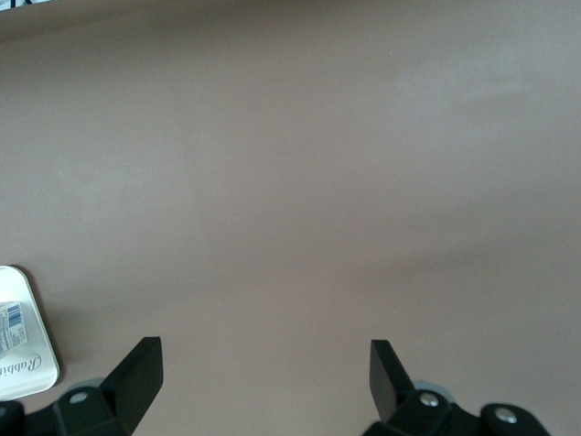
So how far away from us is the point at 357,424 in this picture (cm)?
about 61.3 centimeters

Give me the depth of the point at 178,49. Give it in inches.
about 21.3 inches

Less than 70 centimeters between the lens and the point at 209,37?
yes

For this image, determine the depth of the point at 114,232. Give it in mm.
about 571 millimeters

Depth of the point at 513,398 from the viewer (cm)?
about 61.1 centimeters

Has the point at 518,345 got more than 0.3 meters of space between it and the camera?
yes

